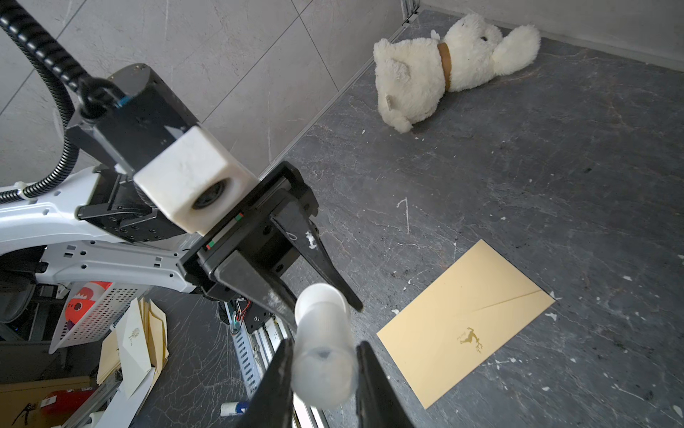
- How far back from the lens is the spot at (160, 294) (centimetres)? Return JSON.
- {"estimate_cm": 71.6}
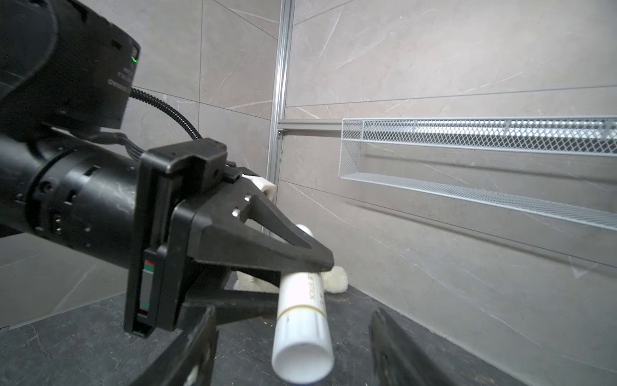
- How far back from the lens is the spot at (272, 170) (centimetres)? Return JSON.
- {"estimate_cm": 83.1}
